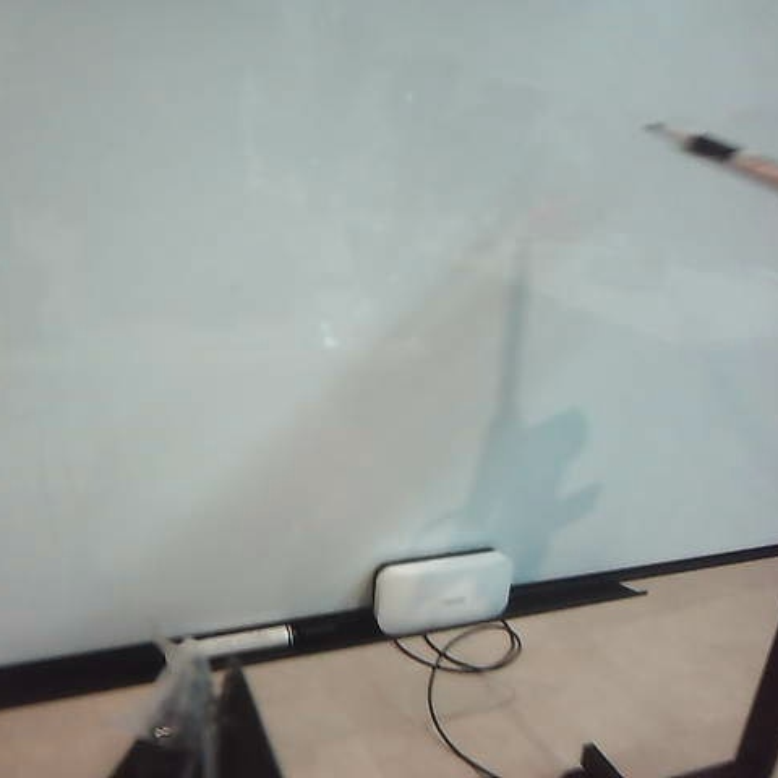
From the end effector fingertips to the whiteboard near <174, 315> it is 43.2 centimetres.
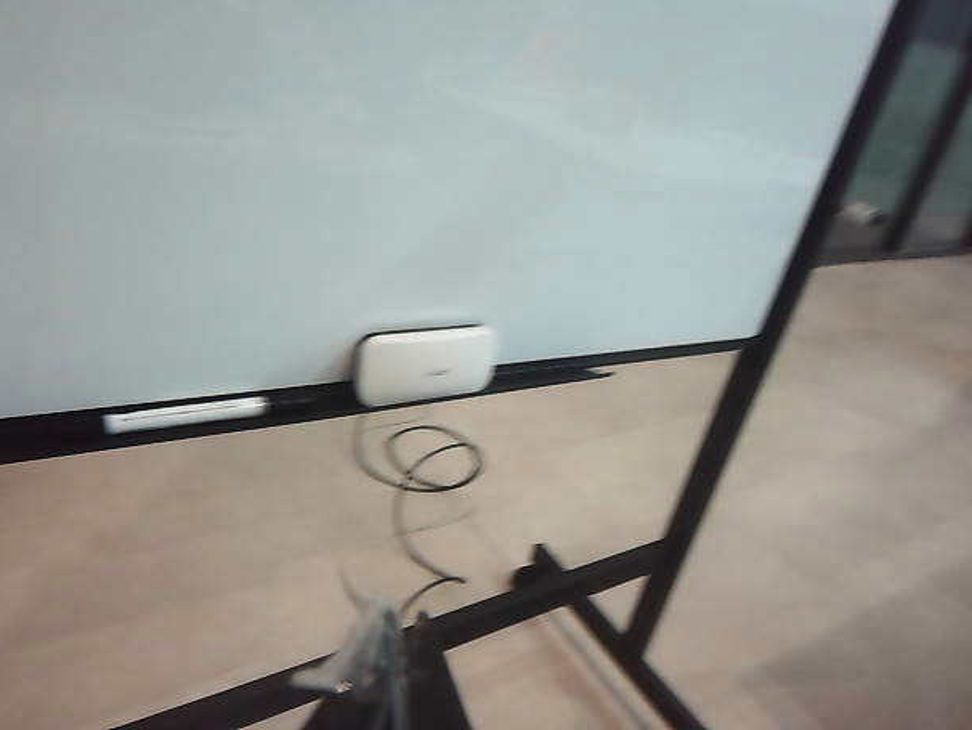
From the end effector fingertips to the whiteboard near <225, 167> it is 43.8 centimetres.
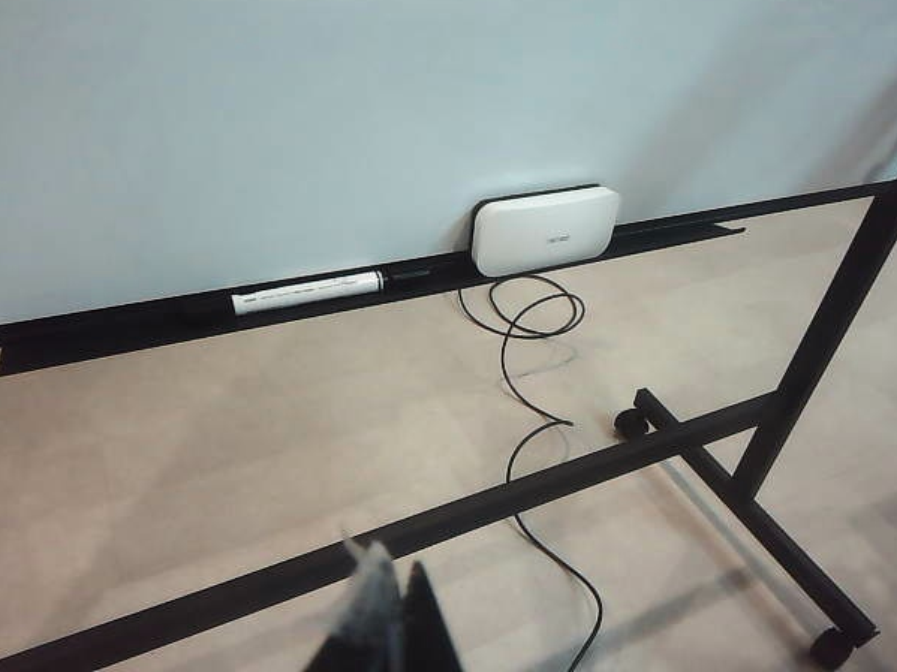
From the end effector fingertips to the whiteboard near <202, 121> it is 36.9 centimetres.
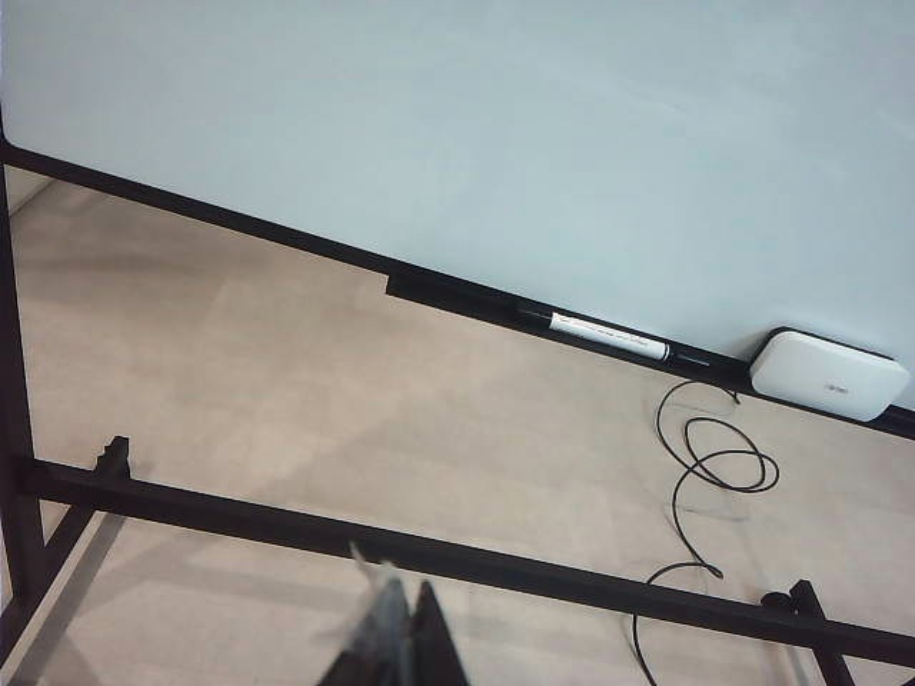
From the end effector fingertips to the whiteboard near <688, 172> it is 44.7 centimetres.
